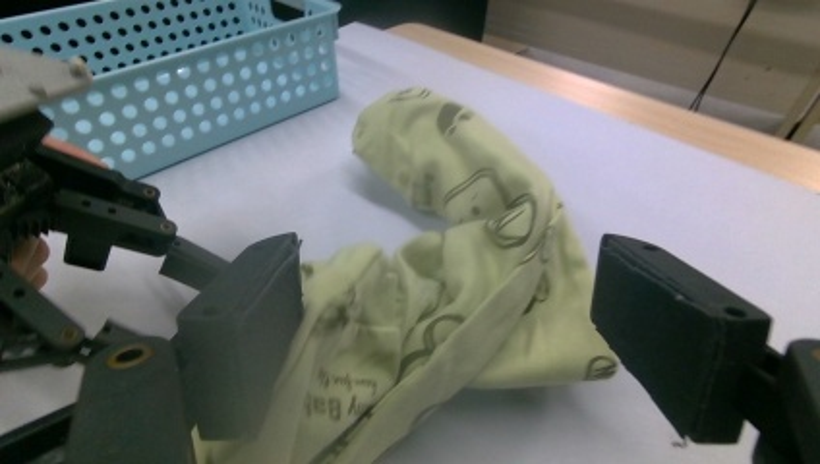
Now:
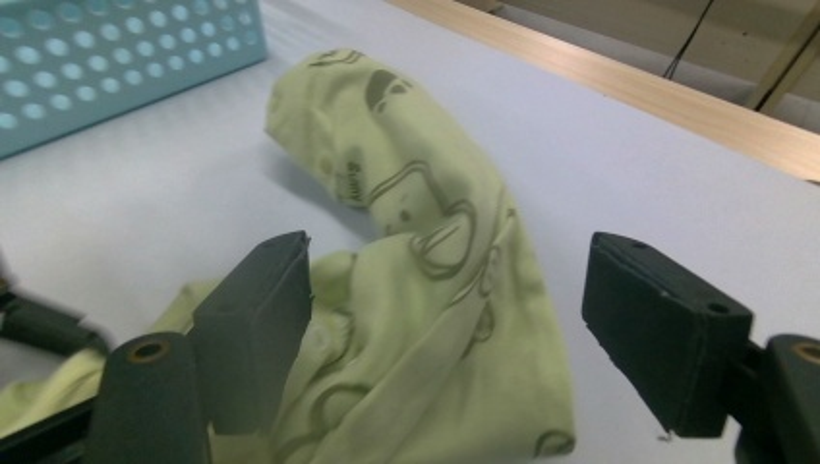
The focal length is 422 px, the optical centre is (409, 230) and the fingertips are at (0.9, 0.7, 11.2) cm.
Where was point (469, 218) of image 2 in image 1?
[531, 205]
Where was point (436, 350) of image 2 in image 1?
[511, 294]
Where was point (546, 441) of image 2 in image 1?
[595, 364]
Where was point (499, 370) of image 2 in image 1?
[555, 320]
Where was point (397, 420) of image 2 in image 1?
[484, 343]
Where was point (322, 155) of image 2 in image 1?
[400, 170]
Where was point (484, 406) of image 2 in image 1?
[545, 344]
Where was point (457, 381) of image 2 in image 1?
[523, 327]
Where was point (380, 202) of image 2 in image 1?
[452, 202]
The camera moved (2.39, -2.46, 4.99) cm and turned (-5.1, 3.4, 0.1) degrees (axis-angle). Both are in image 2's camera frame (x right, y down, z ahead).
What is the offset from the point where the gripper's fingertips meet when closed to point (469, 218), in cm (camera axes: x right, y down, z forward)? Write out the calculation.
Same point in image 1: (531, 205)
Lens distortion: small
Without the rotation = (531, 205) rotated by (5.1, -3.4, -0.1) degrees = (505, 167)
Disparity in y = 167 - 218 = -51 px
Pixels from centre = 167 - 230 = -63 px
Depth = (focal length * move down - pixels from centre * move ahead) / disparity = (422 * (-2.46) - (-63) * 4.99) / (-51) = (-1038.12 - (-314.37)) / (-51) = -723.75 / (-51) = 14.2 cm
Right of the camera = (x - centre x) * depth / focal length = (469 - 409) * 14.2 / 422 = 2.0 cm
Down from the camera = (y - centre y) * depth / focal length = (218 - 230) * 14.2 / 422 = -0.4 cm
From the fingertips = (right, down, depth) - fingertips = (2.0, -0.4, 14.2) - (0.9, 0.7, 11.2) = (1.1, -1.1, 3.0) cm
Would the fingertips close on that exact spot? no
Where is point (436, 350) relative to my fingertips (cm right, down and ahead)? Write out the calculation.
Same point in image 1: (511, 294)
Lens distortion: small
Without the rotation = (511, 294) rotated by (5.1, -3.4, -0.1) degrees = (484, 255)
Disparity in y = 255 - 350 = -95 px
Pixels from centre = 255 - 230 = 25 px
Depth = (focal length * move down - pixels from centre * move ahead) / disparity = (422 * (-2.46) - 25 * 4.99) / (-95) = (-1038.12 - 124.75) / (-95) = -1162.87 / (-95) = 12.2 cm
Right of the camera = (x - centre x) * depth / focal length = (436 - 409) * 12.2 / 422 = 0.8 cm
Down from the camera = (y - centre y) * depth / focal length = (350 - 230) * 12.2 / 422 = 3.5 cm
From the fingertips = (right, down, depth) - fingertips = (0.8, 3.5, 12.2) - (0.9, 0.7, 11.2) = (-0.1, 2.8, 1.0) cm
Would the fingertips close on that exact spot? no
